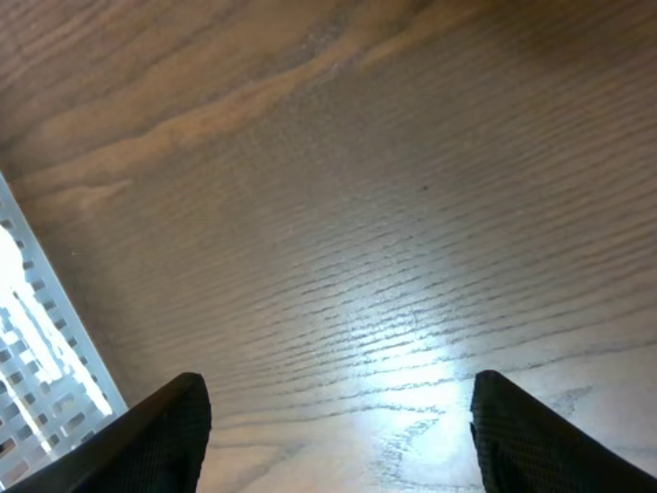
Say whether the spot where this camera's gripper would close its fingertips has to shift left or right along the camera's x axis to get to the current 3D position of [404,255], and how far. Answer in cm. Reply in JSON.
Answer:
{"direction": "right", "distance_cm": 3.7}

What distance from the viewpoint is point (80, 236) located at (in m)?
0.269

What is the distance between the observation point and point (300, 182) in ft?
0.731

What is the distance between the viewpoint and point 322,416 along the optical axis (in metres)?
0.260

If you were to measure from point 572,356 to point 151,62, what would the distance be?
25.5 centimetres

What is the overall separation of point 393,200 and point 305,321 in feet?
0.271

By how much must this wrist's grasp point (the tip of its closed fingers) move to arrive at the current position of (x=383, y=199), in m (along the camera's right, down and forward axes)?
(0.026, -0.057, 0.119)

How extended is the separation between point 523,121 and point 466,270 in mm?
72

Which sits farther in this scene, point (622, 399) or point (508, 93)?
point (622, 399)

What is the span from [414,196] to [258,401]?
156mm

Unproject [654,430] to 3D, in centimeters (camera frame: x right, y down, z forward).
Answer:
(15.7, 8.9, 21.0)

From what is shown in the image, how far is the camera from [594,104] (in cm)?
17.9

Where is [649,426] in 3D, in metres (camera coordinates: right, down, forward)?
(0.154, 0.087, 0.210)

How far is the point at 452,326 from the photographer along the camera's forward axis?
0.223 metres

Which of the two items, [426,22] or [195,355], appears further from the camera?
[195,355]

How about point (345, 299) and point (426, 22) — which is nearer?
point (426, 22)

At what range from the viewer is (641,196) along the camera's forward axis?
0.184 m

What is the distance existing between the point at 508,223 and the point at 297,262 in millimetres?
106

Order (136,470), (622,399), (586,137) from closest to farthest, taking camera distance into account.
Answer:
(136,470) → (586,137) → (622,399)

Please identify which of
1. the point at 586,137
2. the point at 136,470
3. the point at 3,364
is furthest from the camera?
the point at 3,364

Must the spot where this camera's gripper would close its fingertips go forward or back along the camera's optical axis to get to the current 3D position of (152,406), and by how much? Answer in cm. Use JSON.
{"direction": "back", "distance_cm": 1.8}

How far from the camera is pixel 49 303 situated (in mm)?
272

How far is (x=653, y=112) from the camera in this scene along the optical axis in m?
0.175

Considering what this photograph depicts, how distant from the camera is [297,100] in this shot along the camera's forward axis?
0.212 metres

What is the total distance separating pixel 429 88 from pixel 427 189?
4.5 centimetres

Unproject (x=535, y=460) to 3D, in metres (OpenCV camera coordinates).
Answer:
(0.032, 0.033, 0.068)

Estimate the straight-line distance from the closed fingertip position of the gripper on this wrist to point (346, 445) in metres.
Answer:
0.186
